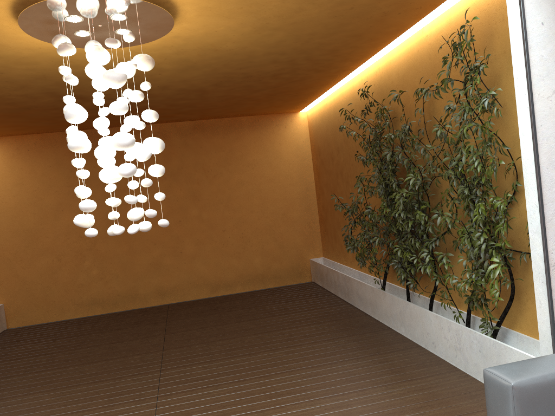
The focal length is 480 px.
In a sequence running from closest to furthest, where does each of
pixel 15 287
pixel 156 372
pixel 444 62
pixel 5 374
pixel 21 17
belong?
pixel 21 17 → pixel 444 62 → pixel 156 372 → pixel 5 374 → pixel 15 287

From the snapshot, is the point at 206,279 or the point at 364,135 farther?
the point at 206,279

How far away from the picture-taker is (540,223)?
2.89m

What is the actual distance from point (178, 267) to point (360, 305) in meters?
3.32

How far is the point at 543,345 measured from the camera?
300 cm

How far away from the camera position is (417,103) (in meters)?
4.67

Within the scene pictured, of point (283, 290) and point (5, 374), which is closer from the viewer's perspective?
point (5, 374)

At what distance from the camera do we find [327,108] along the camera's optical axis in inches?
290

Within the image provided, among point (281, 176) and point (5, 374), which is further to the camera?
point (281, 176)

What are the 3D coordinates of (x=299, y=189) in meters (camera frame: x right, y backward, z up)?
(0.40, -8.47, 0.33)

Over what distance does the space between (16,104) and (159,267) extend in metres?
3.44

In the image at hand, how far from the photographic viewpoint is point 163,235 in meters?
8.01

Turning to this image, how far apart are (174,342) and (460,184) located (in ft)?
12.3

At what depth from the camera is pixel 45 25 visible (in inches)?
125

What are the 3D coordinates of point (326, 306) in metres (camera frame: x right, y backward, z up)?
(0.67, -6.58, -1.35)

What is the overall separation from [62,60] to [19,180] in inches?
163

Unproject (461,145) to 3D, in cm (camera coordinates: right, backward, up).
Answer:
(155, -404, 53)

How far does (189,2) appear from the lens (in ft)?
10.7

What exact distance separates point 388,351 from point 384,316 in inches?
35.3

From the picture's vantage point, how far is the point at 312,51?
4764 millimetres

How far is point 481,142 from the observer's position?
3.44 m

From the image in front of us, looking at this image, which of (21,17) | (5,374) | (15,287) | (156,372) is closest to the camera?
(21,17)

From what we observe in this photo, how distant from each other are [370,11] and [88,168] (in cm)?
555
